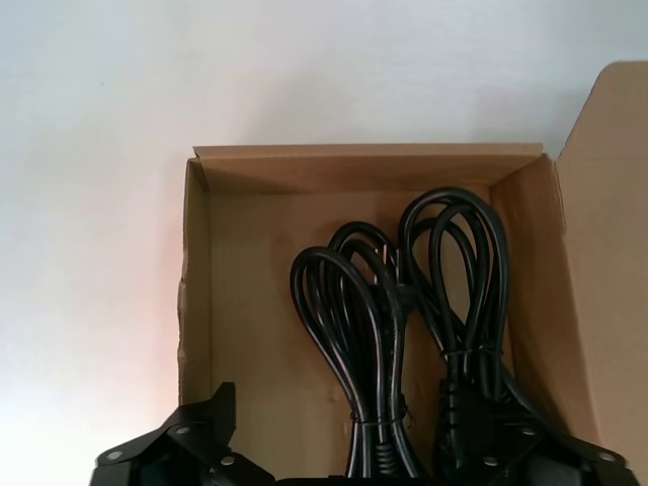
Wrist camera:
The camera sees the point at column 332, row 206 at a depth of 22.8 centimeters.
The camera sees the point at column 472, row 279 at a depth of 20.9 centimeters.
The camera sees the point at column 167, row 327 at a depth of 20.9 centimeters.
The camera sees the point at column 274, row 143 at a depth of 23.6 centimeters.
